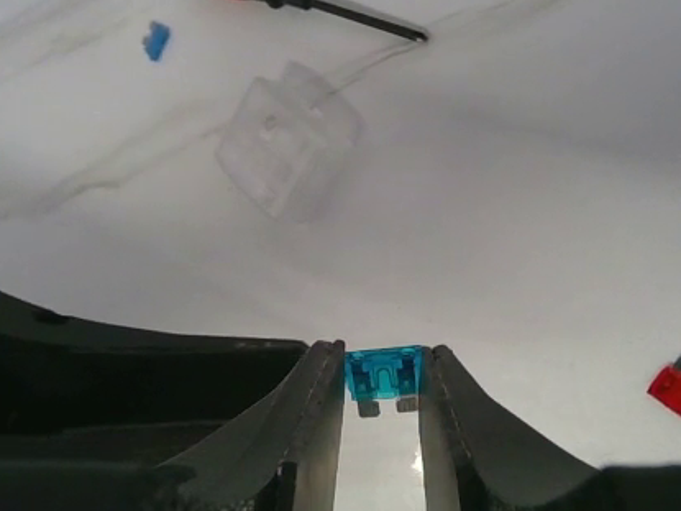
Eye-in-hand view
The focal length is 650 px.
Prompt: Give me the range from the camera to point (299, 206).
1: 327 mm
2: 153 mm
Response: 1

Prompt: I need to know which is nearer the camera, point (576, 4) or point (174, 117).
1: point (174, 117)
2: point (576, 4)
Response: 2

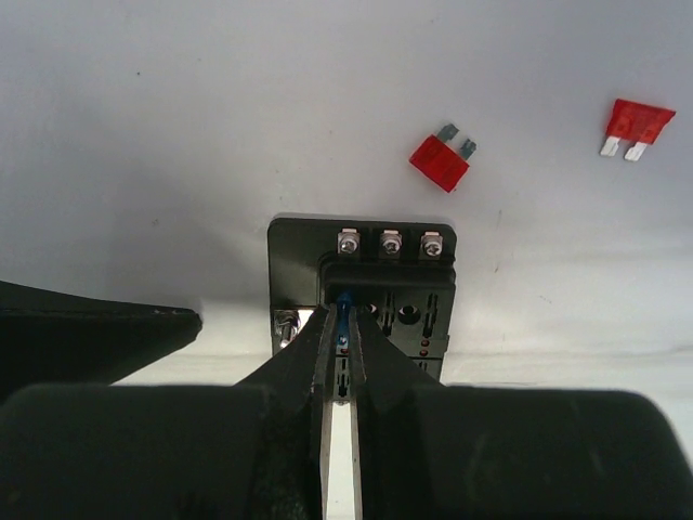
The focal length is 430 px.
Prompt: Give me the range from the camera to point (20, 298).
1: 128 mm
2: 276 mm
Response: 1

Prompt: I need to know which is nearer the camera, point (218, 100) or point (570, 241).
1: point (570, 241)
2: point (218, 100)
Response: 2

